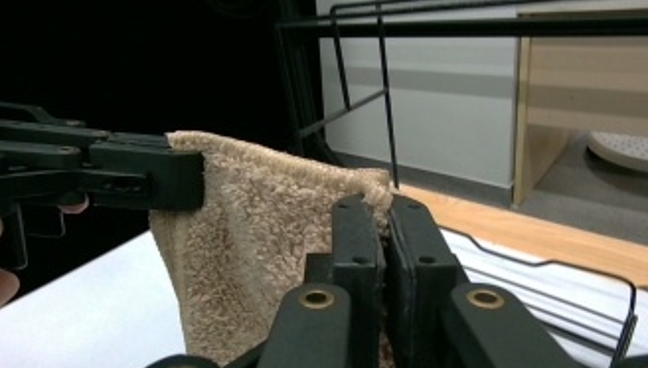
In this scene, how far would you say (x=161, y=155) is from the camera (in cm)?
16.0

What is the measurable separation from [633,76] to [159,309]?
133.2 centimetres

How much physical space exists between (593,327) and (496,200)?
1300 millimetres

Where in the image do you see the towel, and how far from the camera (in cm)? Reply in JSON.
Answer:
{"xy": [247, 252], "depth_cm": 15.1}

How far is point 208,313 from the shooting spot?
0.169 metres

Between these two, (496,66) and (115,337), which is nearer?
(115,337)

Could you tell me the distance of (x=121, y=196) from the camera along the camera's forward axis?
6.41 inches

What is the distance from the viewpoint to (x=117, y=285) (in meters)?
0.500

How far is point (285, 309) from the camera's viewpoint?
0.067m

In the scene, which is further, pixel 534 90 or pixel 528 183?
pixel 528 183

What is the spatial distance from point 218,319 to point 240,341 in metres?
0.012

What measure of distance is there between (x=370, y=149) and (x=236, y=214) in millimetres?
1745

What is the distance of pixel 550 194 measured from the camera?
62.69 inches

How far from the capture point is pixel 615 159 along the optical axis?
5.167 feet

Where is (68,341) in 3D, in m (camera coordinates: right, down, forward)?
(-0.256, 0.158, 0.430)

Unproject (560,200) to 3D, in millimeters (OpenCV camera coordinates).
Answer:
(872, 62, 1547)

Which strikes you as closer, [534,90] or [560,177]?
[534,90]

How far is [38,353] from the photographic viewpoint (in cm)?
42.2
